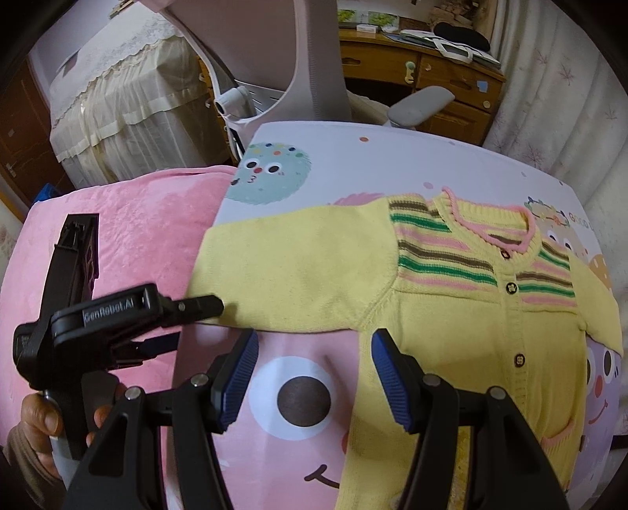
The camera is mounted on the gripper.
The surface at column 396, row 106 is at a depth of 13.5 in.
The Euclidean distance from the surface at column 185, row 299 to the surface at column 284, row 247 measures 4.1 in.
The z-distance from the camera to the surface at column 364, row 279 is 7.7 in.
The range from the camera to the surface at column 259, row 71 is 13.5 in.
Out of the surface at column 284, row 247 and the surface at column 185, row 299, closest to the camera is the surface at column 185, row 299.
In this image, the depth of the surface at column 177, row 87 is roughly 26.5 in.
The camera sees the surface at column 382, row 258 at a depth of 7.9 in.
